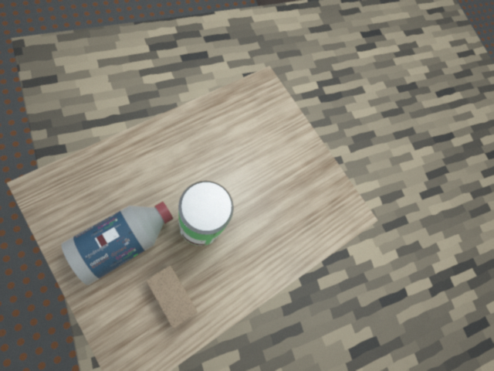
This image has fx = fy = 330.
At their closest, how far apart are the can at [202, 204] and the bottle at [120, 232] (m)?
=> About 0.008 metres
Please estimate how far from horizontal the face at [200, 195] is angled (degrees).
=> About 0°
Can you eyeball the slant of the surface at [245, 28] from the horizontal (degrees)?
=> About 0°
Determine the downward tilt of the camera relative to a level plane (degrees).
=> About 70°
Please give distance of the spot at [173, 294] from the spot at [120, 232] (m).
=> About 0.108 metres
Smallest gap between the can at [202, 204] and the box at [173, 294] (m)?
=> About 0.041 metres
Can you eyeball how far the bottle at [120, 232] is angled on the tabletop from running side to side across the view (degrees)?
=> About 34°
